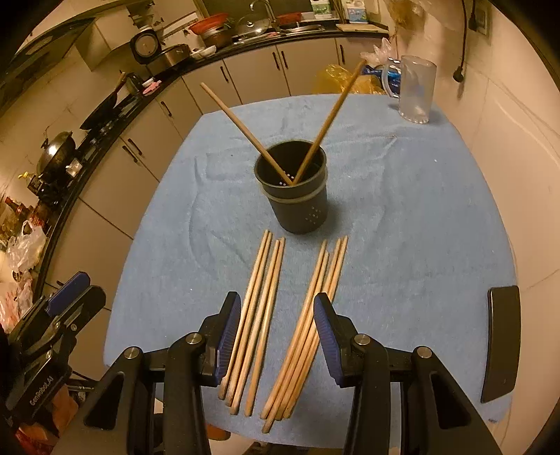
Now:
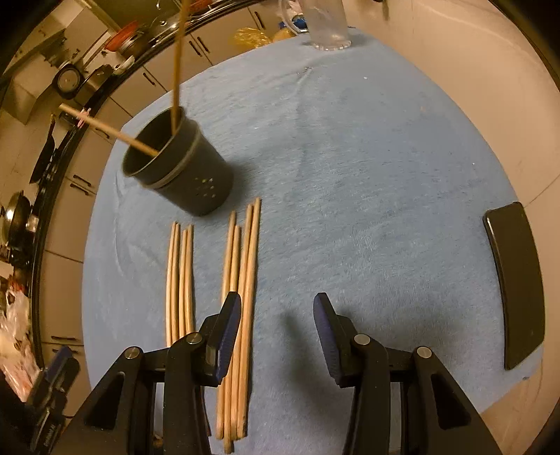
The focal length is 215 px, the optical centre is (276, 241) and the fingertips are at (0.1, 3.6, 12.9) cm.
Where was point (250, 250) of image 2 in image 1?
[335, 273]
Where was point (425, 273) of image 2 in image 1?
[442, 322]
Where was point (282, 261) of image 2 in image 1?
[355, 287]
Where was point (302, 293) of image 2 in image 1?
[365, 314]
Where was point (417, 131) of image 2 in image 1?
[461, 218]
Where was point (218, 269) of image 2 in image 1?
[304, 281]
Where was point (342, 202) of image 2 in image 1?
[403, 258]
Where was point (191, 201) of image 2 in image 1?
[294, 220]
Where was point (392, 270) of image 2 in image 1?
[423, 314]
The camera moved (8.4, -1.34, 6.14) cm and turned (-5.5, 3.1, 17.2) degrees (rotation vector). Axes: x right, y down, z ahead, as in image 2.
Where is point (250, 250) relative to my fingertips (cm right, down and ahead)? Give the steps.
Match in image 1: (335, 273)
Lens distortion: small
With the camera's turn undone = (335, 273) rotated by (5.5, -3.1, -17.2) degrees = (326, 235)
Parallax in x = 326 - 250 = 76 px
Pixels from centre = 326 - 276 = 50 px
Depth = (focal length × move right - pixels from centre × move ahead) / parallax = (215 × 8.4 - 50 × 6.14) / 76 = (1806 - 307) / 76 = 1499 / 76 = 19.7 cm
Right of the camera = (x - centre x) × depth / focal length = (250 - 276) × 19.7 / 215 = -2.4 cm
Down from the camera = (y - centre y) × depth / focal length = (250 - 241) × 19.7 / 215 = 0.8 cm
From the fingertips = (right, down, depth) - fingertips = (-2.4, 0.8, 19.7) - (0.1, 3.6, 12.9) = (-2.5, -2.8, 6.8) cm
Would the fingertips close on that exact spot? no
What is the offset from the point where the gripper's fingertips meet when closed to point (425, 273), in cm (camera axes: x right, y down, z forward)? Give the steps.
Match in image 1: (442, 322)
Lens distortion: too large to triangulate
Depth by eye ≈ 14.2 cm
Right of the camera ≈ 12.0 cm
Down from the camera ≈ 2.6 cm
From the fingertips = (right, down, depth) - fingertips = (12.0, 2.6, 14.2) - (0.1, 3.6, 12.9) = (11.9, -1.0, 1.3) cm
Would the fingertips close on that exact spot? no
